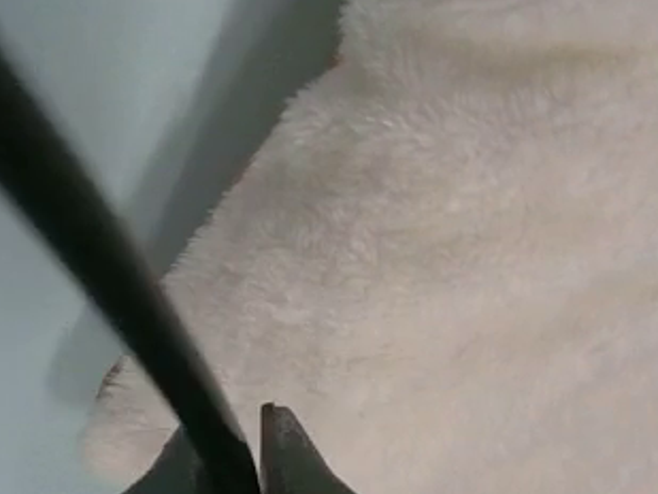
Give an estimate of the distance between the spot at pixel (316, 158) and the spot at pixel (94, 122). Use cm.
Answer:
8.5
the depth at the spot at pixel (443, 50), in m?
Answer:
0.182
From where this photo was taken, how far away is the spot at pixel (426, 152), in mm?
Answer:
183
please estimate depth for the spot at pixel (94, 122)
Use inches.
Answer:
9.8
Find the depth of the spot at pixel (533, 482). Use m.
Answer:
0.216
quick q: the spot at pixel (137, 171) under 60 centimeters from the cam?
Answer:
Yes
